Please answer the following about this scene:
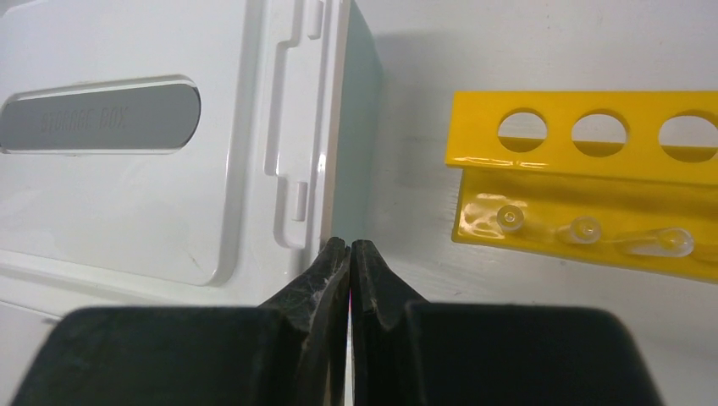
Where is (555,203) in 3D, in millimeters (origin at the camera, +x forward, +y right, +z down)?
(233, 127, 1)

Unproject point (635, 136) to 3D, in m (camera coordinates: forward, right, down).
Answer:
(0.154, 0.119, -0.028)

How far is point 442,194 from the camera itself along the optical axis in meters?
0.273

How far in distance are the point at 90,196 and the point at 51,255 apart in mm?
42

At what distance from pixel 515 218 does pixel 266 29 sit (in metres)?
0.144

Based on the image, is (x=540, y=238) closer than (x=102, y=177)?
No

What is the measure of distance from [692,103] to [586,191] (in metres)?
0.086

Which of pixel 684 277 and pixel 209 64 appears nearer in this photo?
pixel 209 64

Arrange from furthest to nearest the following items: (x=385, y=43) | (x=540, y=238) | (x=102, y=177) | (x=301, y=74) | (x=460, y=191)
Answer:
(x=385, y=43)
(x=460, y=191)
(x=540, y=238)
(x=102, y=177)
(x=301, y=74)

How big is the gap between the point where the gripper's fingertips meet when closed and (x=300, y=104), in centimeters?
6.2

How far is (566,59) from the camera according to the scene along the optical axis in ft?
0.824

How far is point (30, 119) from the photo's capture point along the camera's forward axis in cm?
22.6

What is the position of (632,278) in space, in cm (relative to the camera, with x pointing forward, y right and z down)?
(22.2, 17.0, 4.8)

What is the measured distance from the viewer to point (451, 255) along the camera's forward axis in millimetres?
265

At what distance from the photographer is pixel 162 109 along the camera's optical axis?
0.593 feet

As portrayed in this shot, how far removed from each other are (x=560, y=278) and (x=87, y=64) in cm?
31.7

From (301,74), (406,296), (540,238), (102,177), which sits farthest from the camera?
(540,238)

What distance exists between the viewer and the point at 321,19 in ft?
0.500

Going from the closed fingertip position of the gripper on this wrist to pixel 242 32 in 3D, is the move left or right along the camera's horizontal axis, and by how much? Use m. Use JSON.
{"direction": "left", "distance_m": 0.048}

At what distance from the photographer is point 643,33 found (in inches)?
9.27

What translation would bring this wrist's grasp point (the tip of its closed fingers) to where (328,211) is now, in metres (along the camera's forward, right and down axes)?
(-0.003, -0.008, -0.014)

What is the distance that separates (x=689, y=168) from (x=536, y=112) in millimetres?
63

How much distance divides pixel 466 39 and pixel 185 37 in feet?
0.669

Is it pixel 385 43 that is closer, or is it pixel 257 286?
pixel 257 286

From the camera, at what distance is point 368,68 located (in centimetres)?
26.3

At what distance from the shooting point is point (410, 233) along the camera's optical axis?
0.279 metres

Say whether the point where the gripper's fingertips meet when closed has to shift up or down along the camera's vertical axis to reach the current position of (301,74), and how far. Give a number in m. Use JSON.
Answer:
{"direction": "up", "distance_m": 0.071}
